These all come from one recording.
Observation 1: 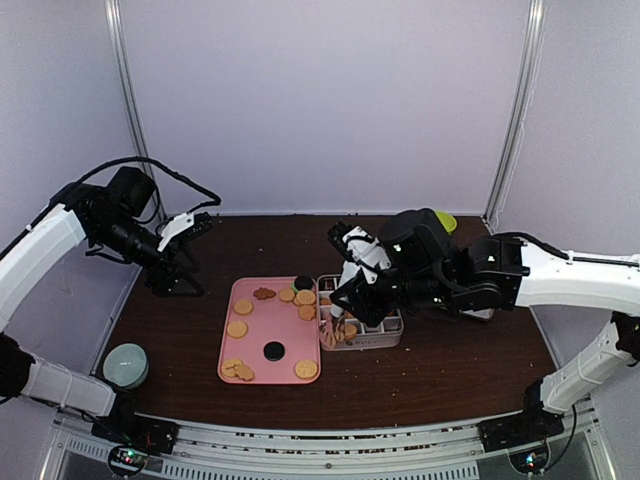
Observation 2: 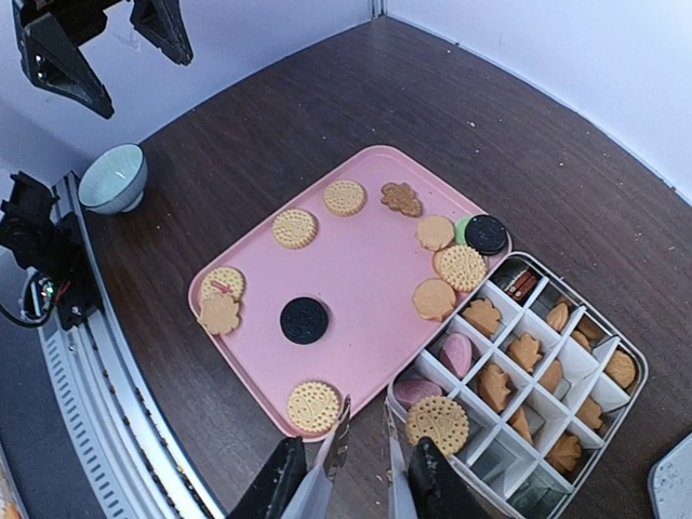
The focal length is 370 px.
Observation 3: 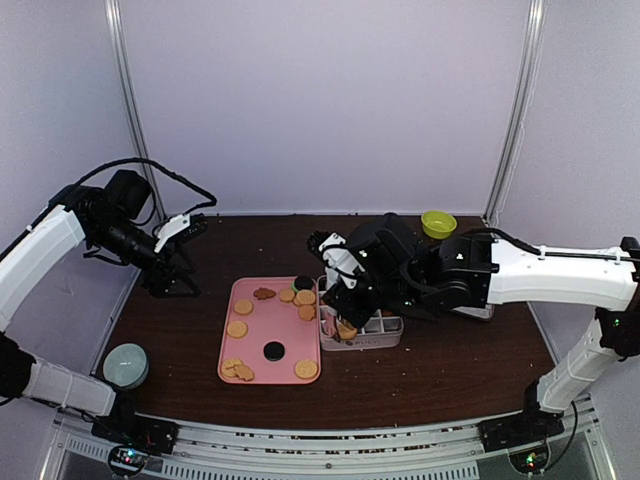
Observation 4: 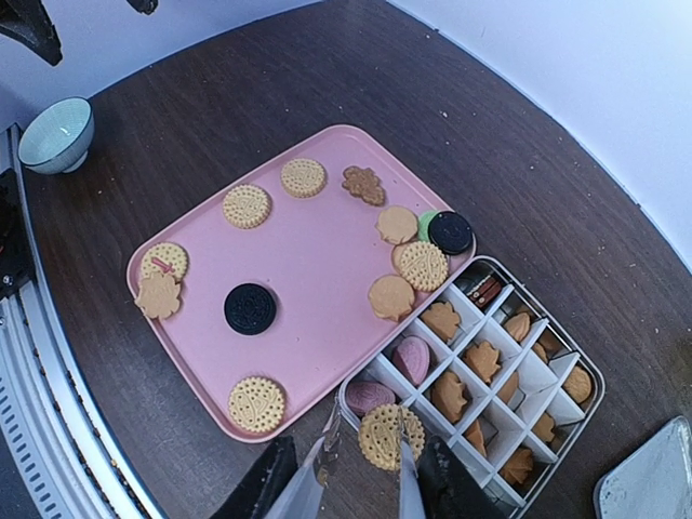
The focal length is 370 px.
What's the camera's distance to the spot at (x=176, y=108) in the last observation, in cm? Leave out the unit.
42.3
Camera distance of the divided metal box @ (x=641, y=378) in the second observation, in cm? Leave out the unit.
24.6
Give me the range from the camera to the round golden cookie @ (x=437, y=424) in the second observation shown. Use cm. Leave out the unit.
24.0
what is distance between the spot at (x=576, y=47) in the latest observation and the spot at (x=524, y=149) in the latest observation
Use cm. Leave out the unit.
19.6
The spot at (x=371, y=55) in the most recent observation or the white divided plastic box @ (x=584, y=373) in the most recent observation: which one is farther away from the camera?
spot at (x=371, y=55) in the most recent observation
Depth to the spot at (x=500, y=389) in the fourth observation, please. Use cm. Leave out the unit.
28.3
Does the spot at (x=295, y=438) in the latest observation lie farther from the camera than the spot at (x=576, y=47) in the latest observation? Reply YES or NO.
NO
